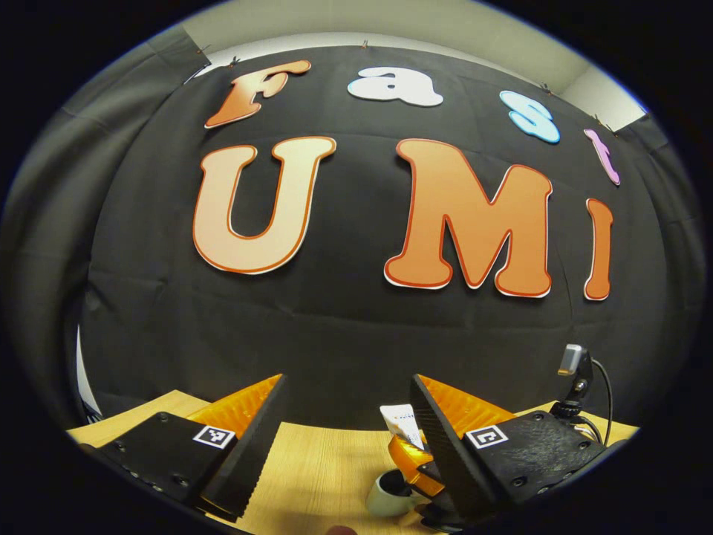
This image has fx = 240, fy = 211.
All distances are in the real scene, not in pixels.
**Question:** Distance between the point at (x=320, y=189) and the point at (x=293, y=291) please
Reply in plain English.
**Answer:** My estimate is 222 mm.

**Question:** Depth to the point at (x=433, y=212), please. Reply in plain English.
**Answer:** It's roughly 406 mm from the lens.

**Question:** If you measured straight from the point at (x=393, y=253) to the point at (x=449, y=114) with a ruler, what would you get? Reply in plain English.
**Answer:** The distance is about 445 mm.

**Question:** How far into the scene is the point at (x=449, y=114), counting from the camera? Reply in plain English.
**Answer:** Depth: 442 mm.

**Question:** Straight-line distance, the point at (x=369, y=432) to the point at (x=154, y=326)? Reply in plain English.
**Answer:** Somewhere around 591 mm.

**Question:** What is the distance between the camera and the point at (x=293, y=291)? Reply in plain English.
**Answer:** Approximately 414 mm.

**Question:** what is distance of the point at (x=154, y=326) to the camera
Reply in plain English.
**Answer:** Its depth is about 413 mm.

